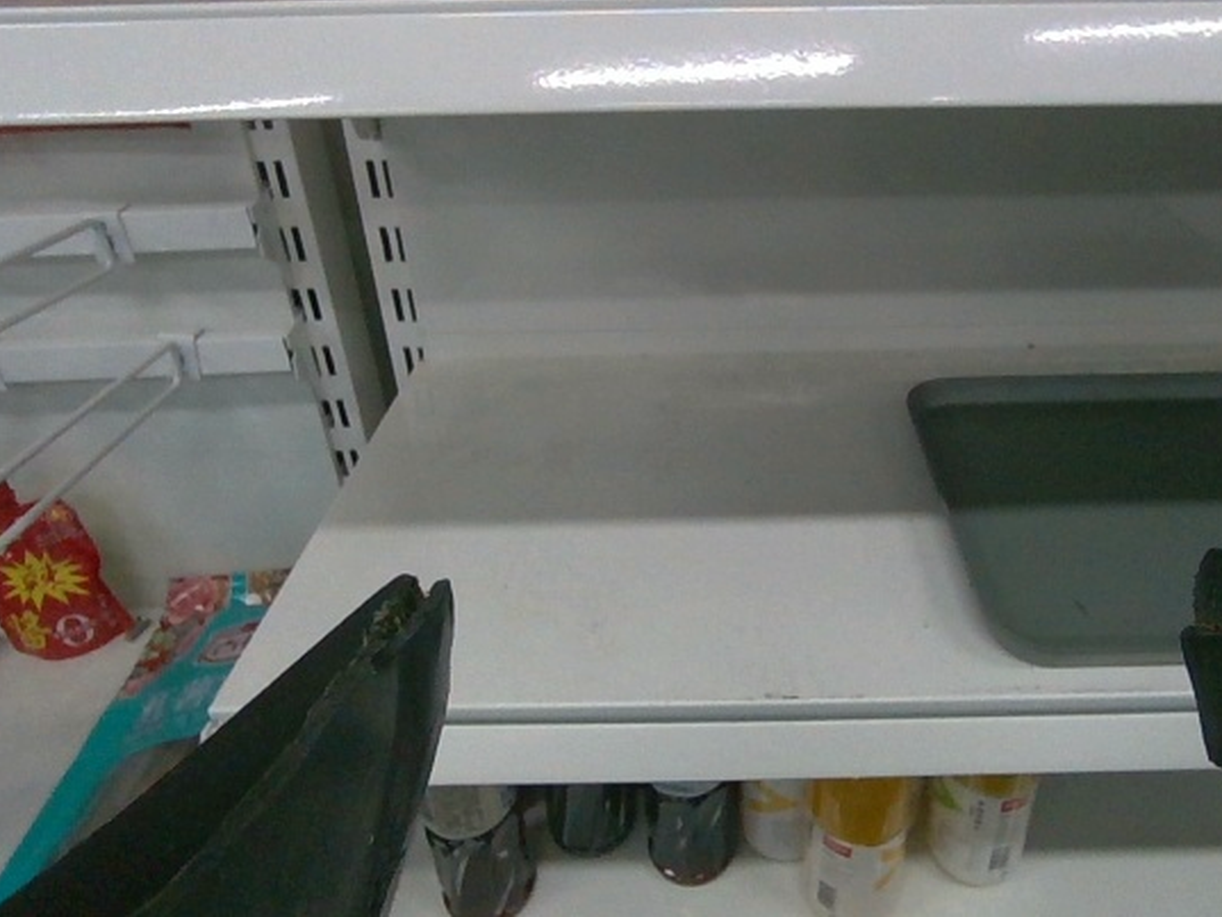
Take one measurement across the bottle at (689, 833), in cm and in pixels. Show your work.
Actual size ≈ 6.0 cm
Edge pixels: (649, 833), (738, 833)
Size in the image = 738 - 649 = 89 px
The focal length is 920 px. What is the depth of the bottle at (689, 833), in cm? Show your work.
Distance = focal length × actual size / size in the image = 920 × 6.0 / 89 = 62.0 cm
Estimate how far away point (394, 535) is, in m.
0.516
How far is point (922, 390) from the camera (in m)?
0.616
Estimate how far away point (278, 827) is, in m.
0.070
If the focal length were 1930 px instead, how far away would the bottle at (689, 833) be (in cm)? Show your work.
Distance = focal length × actual size / size in the image = 1930 × 6.0 / 89 = 130.1 cm
